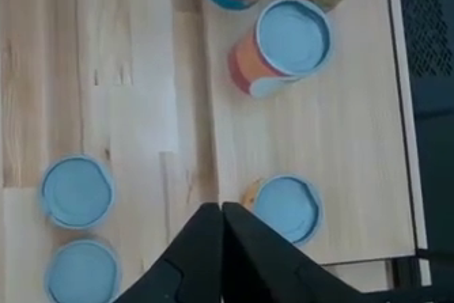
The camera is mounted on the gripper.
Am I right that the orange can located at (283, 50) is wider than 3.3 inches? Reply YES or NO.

NO

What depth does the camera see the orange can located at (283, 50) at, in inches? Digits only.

14

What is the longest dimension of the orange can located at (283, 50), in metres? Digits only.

0.10

